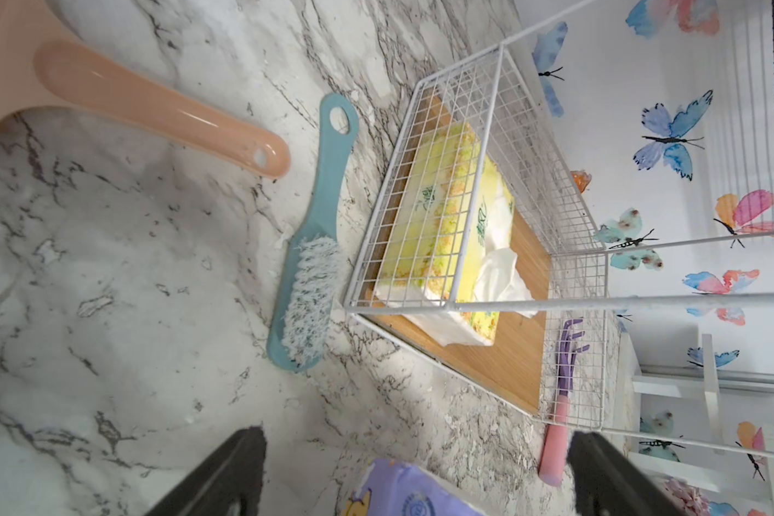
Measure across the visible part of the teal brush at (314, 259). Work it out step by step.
True size ≈ 16.4 cm
Opposite edges: (289, 370), (350, 103)
Apparent size = √((350 − 289)² + (370 − 103)²) = 274 px
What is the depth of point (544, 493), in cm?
43.7
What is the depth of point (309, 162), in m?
0.225
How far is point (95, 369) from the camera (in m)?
0.141
